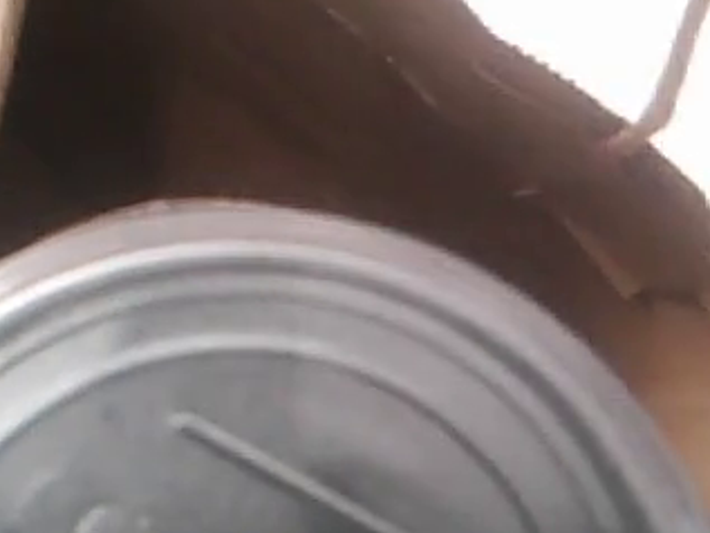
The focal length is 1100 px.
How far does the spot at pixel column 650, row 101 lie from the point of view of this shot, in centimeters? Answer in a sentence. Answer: The depth of the spot at pixel column 650, row 101 is 50.7 centimeters.
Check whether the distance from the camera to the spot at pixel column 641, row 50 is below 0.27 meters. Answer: no
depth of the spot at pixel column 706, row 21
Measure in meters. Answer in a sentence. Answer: Looking through the camera, the spot at pixel column 706, row 21 is about 0.527 meters away.
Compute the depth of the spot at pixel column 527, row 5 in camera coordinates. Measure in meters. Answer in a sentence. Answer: Measured from the camera, the spot at pixel column 527, row 5 is 0.499 meters away.
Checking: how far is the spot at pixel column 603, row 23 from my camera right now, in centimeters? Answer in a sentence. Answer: Measured from the camera, the spot at pixel column 603, row 23 is 51.0 centimeters away.
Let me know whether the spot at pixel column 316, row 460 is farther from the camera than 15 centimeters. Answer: no
